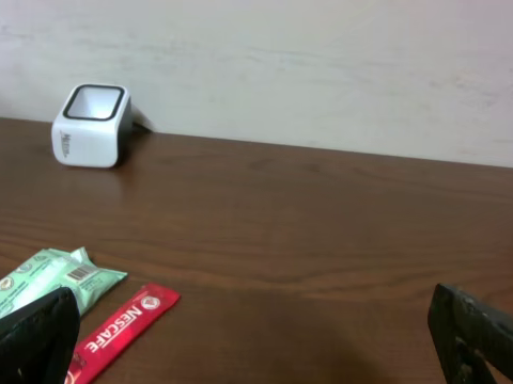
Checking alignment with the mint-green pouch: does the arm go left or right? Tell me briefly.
Should be left.

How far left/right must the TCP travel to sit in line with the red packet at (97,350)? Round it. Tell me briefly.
That's 11 cm left.

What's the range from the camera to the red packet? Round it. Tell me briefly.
25 cm.

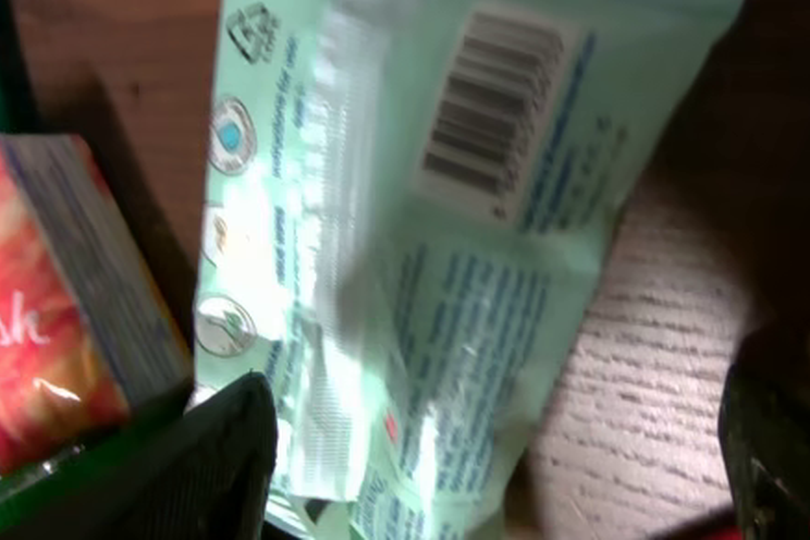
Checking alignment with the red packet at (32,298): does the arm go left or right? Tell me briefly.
Should be left.

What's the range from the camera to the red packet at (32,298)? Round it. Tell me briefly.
14 cm.

